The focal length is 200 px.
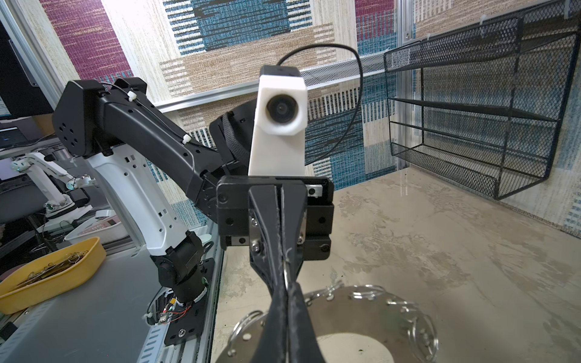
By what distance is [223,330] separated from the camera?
0.387 metres

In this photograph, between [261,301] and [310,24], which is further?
[310,24]

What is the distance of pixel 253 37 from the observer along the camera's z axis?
600 mm

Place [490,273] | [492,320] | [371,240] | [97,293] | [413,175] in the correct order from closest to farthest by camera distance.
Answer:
[492,320] → [490,273] → [371,240] → [97,293] → [413,175]

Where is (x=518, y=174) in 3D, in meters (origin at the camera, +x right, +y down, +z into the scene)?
(0.515, -0.010, 0.454)

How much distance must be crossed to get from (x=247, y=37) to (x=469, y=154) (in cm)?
70.3

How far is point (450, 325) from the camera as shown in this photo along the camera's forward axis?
311 millimetres

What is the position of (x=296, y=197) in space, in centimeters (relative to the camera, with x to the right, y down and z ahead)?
(0.7, 1.3, 15.4)

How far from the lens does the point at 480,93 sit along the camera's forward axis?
507 millimetres

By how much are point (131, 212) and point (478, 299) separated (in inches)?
23.93

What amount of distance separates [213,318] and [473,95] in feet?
2.613

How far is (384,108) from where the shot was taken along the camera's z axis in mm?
750

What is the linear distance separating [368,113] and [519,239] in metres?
0.506

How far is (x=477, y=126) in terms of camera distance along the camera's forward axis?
53.3cm

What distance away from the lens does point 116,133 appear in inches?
11.60

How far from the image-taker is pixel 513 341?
279 mm

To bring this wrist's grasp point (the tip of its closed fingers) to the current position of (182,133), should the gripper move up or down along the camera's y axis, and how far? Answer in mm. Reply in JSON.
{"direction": "up", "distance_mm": 115}

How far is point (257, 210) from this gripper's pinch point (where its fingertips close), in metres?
0.059

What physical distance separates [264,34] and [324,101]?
269 mm

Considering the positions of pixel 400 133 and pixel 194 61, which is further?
pixel 400 133

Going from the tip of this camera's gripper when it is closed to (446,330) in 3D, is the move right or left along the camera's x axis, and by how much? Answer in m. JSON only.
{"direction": "right", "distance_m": 0.242}

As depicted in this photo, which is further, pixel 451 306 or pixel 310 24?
pixel 310 24

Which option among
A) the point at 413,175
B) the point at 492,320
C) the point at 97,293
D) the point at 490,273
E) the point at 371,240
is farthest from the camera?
the point at 413,175

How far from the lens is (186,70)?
595 mm

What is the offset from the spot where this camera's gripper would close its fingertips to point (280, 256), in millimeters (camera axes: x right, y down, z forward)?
(-3, -10, 19)

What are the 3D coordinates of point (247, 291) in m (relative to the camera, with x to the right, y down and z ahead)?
(-0.087, 0.233, 0.452)

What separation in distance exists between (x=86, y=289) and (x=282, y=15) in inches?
36.45
